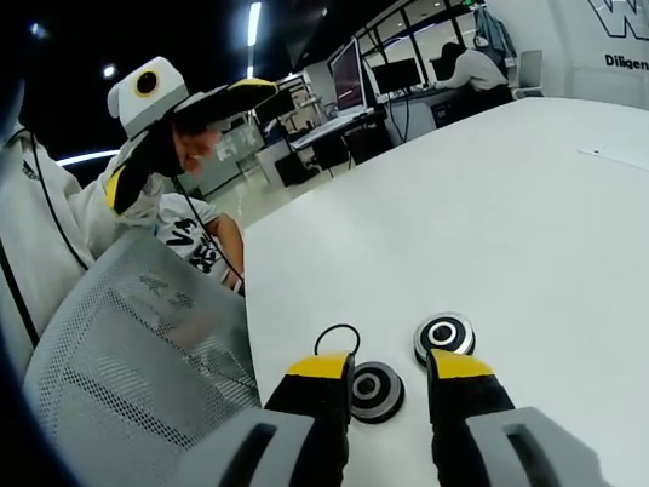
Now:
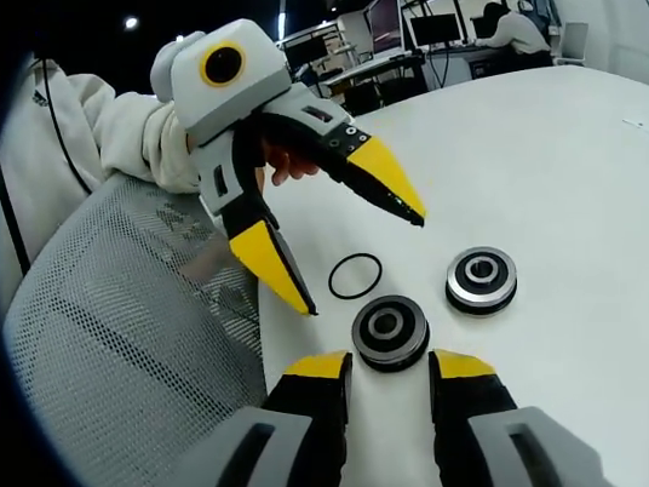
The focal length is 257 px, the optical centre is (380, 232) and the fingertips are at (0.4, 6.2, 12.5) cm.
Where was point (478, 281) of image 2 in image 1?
[440, 344]
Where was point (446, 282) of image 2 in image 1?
[414, 347]
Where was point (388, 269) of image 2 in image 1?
[364, 337]
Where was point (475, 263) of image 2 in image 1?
[436, 328]
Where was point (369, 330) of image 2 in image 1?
[354, 392]
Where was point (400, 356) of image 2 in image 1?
[381, 411]
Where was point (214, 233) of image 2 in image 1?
[197, 301]
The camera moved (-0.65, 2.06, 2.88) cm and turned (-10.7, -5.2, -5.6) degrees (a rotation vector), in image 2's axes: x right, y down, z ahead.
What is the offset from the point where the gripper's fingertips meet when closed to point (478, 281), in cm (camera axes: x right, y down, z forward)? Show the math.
In image 1: (440, 344)
Lens distortion: too large to triangulate
Depth by eye ≈ 13.1 cm
Right of the camera ≈ 5.3 cm
Down from the camera ≈ 2.7 cm
From the fingertips = (right, down, depth) − fingertips = (5.3, 2.7, 13.1) − (0.4, 6.2, 12.5) = (4.9, -3.5, 0.6) cm
Between the fingers? no
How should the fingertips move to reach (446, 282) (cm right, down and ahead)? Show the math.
In image 1: (414, 347)
Lens distortion: small
With the camera's turn undone = (414, 347) rotated by (10.7, 5.2, 5.6) degrees = (427, 298)
Disparity in x = 427 − 446 = -19 px
Pixels from centre = 427 − 380 = 47 px
Depth = (focal length × move right − pixels from centre × move ahead) / disparity = (257 × (-0.65) − 47 × 2.88) / (-19) = (-167.05 − 135.36) / (-19) = -302.41 / (-19) = 15.9 cm
Right of the camera ≈ 4.2 cm
Down from the camera ≈ 3.2 cm
From the fingertips = (right, down, depth) − fingertips = (4.2, 3.2, 15.9) − (0.4, 6.2, 12.5) = (3.8, -3.0, 3.4) cm
Between the fingers? no
